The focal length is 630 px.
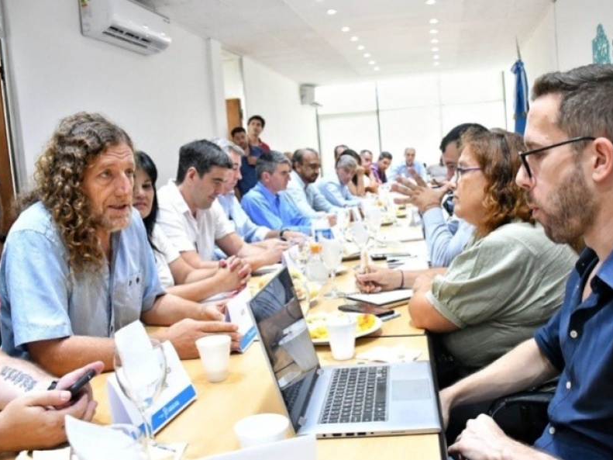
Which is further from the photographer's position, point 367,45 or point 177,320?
point 367,45

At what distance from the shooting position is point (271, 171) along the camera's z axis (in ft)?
16.8

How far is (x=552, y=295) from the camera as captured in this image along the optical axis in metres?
1.79

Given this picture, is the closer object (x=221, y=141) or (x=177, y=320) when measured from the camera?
(x=177, y=320)

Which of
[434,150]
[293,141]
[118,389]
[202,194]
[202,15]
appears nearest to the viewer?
[118,389]

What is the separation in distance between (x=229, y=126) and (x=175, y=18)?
2.91 metres

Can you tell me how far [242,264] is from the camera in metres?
2.48

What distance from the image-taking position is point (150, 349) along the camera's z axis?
112 cm

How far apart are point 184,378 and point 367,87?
1534cm

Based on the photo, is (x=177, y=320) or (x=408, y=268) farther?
(x=408, y=268)

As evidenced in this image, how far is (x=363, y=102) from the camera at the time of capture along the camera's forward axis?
638 inches

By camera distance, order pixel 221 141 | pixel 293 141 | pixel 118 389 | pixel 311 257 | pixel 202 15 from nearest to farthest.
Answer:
1. pixel 118 389
2. pixel 311 257
3. pixel 221 141
4. pixel 202 15
5. pixel 293 141

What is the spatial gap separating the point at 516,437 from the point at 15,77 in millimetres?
3900

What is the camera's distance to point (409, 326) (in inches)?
75.2

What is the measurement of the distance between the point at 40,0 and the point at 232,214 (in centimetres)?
207

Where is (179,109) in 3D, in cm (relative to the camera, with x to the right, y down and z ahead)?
(-142, -134, 697)

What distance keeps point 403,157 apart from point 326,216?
1155cm

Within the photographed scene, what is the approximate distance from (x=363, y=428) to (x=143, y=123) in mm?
5369

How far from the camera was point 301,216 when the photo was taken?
5664 millimetres

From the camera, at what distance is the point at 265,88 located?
11020 mm

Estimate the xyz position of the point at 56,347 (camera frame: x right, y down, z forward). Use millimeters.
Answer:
(-633, 298, 1571)

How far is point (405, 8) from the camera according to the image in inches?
285

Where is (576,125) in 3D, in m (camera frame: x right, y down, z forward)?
(0.51, -0.20, 1.18)
